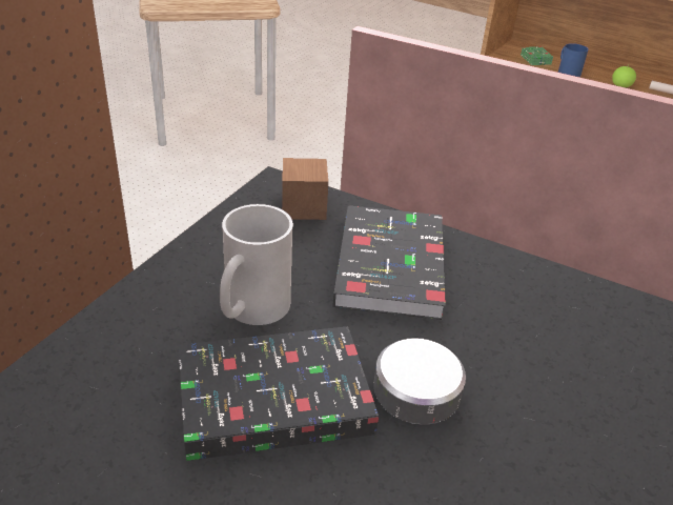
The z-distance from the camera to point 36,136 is 1.010 m.
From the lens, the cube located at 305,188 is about 0.874 m away.
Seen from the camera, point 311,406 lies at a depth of 0.620 m.
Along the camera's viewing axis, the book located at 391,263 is 0.803 m out.
